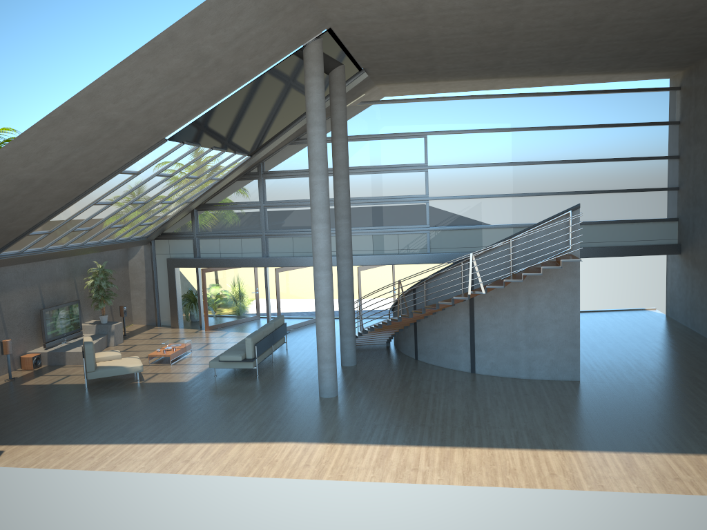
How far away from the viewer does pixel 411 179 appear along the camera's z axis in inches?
699

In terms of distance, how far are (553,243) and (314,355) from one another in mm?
6557

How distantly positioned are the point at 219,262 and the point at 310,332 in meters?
3.60

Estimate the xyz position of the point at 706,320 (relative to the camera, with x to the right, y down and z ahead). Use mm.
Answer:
(9114, 1434, 15801)

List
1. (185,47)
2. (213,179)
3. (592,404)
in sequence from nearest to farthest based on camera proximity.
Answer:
(185,47), (592,404), (213,179)

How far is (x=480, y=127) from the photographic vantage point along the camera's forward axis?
17508 mm

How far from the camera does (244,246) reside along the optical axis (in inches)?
748

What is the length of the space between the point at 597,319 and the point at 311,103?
38.5 ft

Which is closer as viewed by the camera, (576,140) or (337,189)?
(337,189)

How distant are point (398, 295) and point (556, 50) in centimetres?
676

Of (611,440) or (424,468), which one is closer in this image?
(424,468)

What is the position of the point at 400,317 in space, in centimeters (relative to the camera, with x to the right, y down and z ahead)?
(102, 114, 1319)

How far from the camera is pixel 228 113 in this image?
12.7 m

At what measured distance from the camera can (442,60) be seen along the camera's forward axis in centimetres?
1458

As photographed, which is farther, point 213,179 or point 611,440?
point 213,179

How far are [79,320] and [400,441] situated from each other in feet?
37.1

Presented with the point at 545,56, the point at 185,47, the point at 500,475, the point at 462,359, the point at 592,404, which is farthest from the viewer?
the point at 545,56

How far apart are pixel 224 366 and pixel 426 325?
4.75 metres

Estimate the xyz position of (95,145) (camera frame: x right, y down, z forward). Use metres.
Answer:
(-4.47, -2.08, 10.61)

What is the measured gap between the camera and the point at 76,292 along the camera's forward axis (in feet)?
58.4

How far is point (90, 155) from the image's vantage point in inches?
429

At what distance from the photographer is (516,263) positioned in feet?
41.6

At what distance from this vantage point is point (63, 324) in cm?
1656
